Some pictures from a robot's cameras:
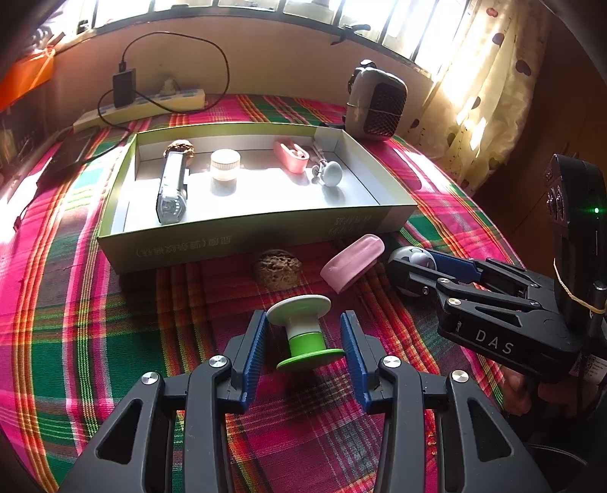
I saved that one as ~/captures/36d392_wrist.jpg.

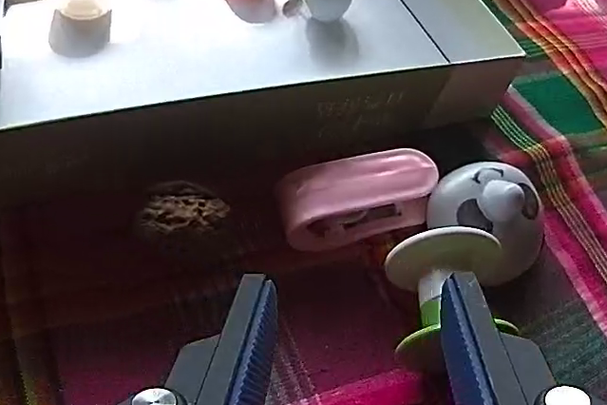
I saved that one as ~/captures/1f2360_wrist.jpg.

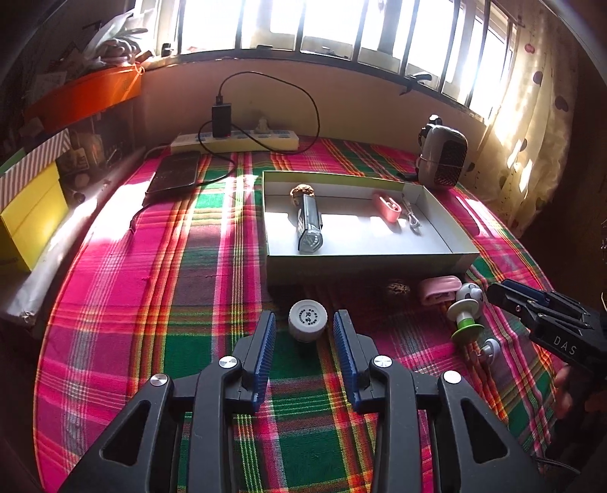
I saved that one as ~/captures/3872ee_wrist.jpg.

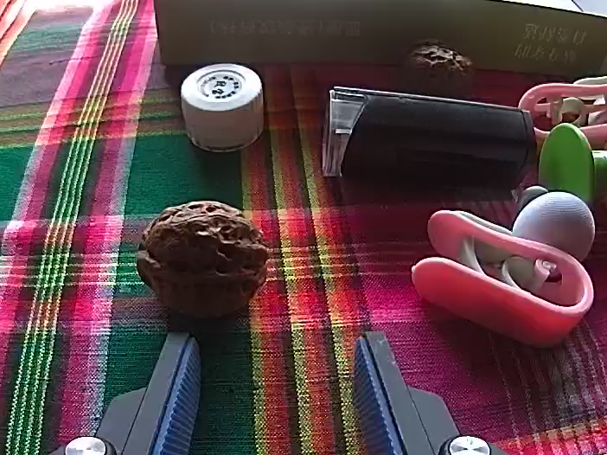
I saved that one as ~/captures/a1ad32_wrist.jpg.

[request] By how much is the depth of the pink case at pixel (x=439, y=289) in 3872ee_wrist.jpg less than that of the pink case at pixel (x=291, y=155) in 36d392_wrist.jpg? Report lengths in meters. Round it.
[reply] 0.03 m
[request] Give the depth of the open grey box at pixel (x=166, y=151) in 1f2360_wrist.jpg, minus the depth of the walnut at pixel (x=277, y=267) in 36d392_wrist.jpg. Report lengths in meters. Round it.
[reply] 0.04 m
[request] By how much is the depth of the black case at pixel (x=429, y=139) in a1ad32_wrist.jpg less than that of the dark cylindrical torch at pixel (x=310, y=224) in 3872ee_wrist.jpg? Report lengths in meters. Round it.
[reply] 0.06 m
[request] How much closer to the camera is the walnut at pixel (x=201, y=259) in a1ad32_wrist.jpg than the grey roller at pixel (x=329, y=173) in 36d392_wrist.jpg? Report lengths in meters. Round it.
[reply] 0.09 m
